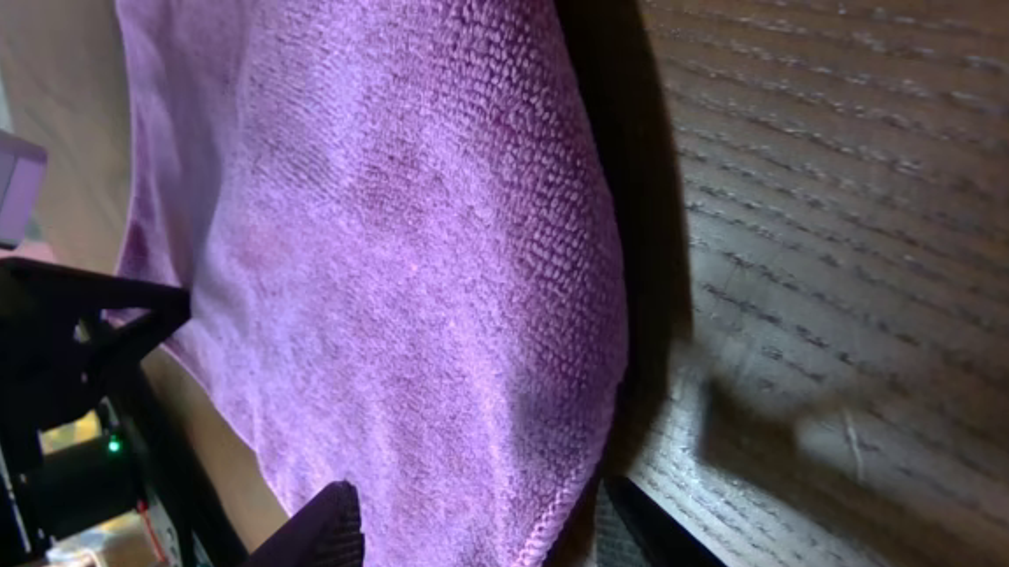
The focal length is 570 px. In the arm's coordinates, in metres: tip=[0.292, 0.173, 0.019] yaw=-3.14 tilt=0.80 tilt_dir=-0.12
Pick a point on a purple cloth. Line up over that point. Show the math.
Purple cloth: pixel (371, 199)
Spot straight below the gripper: (536, 478)
Offset right in the picture ≈ -0.063 m
Offset up in the picture ≈ 0.044 m
Picture right, in the arm's axes = (cos(yaw), sin(yaw)) = (cos(-3.14), sin(-3.14)) = (-1.000, -0.002)
Picture up, in the arm's axes = (-sin(yaw), cos(yaw)) = (0.002, -1.000)
Move = offset right × picture right + offset up × picture up = -0.063 × (-1.000, -0.002) + 0.044 × (0.002, -1.000) = (0.063, -0.044) m
New position = tip + move = (0.292, 0.173) + (0.063, -0.044) = (0.355, 0.129) m
Length of the move = √(0.063² + (-0.044)²) = 0.077 m
Lined up before moving (within 0.02 m)? 0.077 ≥ 0.02, so no
